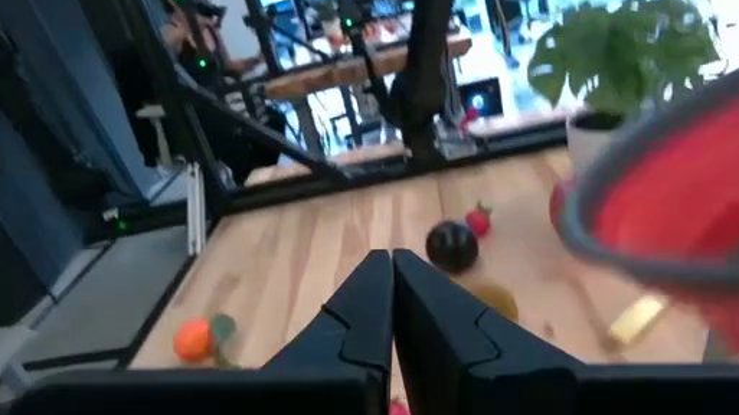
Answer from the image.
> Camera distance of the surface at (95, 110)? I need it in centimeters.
299.6
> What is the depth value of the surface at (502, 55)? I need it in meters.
3.775
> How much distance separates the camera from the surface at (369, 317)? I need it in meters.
0.072
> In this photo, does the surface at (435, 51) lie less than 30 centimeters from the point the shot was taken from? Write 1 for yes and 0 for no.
0
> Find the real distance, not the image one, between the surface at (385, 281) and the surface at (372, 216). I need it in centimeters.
59.9
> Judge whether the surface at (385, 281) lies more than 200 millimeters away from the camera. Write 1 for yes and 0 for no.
0
